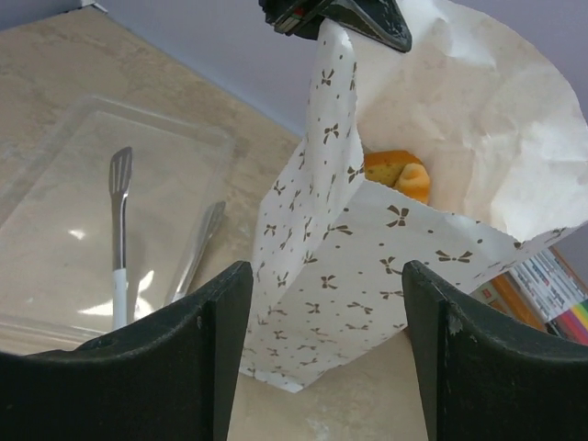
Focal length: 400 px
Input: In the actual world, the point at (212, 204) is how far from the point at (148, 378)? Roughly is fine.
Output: My estimate is 0.55 m.
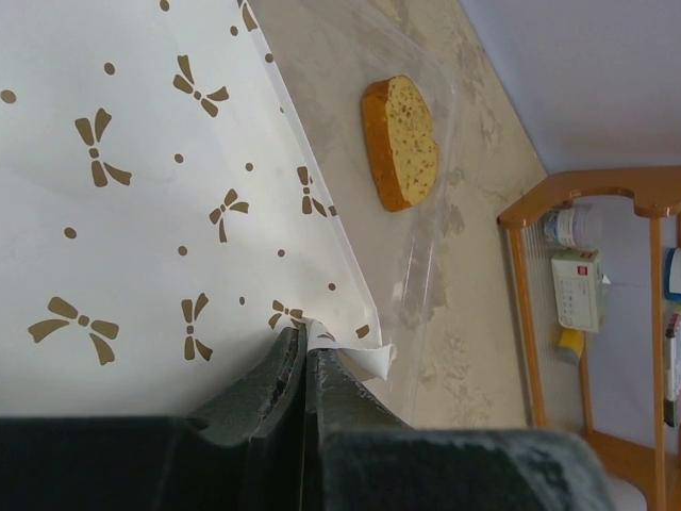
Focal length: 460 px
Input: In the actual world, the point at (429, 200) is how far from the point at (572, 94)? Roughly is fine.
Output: My estimate is 0.25 m.
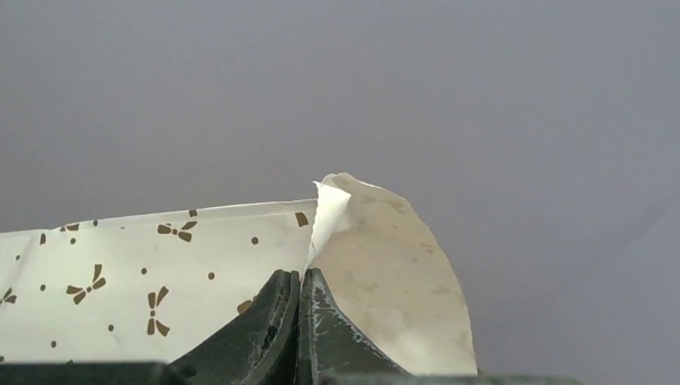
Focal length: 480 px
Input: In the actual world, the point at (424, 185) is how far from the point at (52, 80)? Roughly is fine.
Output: My estimate is 0.55 m.
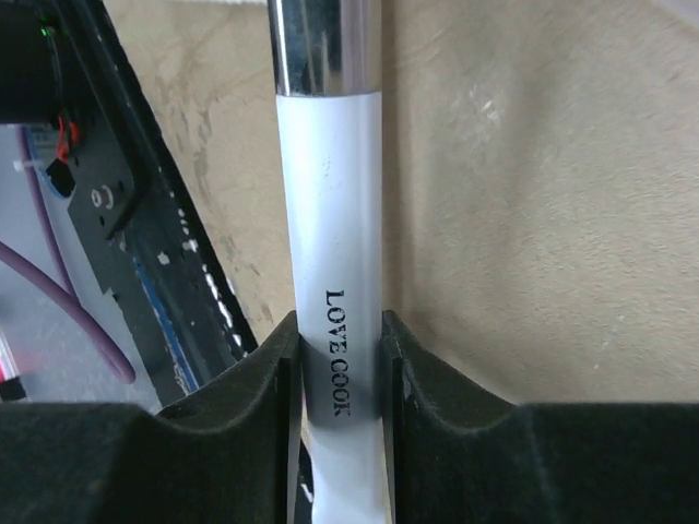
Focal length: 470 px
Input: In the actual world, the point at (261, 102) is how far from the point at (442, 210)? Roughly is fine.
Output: My estimate is 0.09 m.
